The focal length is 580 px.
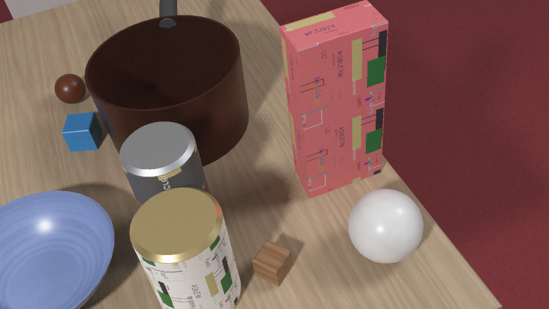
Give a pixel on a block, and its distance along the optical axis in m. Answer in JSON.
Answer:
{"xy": [272, 263], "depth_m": 0.515}

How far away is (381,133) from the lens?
22.35 inches

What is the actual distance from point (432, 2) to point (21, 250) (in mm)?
2122

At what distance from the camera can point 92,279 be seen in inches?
21.25

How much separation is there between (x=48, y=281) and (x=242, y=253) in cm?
18.7

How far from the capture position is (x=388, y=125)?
6.218ft

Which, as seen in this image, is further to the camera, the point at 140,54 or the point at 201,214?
the point at 140,54

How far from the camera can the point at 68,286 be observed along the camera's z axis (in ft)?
1.790

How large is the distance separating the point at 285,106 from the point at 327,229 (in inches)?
7.49

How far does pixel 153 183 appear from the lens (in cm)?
48.2

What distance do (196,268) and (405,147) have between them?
146.0cm

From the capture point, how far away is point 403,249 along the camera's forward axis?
1.624 ft

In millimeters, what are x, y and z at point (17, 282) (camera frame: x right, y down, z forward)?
(-246, 123, 554)

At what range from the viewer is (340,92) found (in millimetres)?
510

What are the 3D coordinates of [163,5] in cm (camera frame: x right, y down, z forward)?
(-13.5, -18.1, 70.0)

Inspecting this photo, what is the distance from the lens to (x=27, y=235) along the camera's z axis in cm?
58.1

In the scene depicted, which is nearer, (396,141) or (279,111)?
(279,111)

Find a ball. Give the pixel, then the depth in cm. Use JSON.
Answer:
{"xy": [70, 88], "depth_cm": 71.5}

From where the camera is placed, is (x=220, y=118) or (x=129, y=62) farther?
(x=129, y=62)

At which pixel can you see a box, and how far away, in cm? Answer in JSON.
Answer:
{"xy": [336, 95], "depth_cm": 51.0}
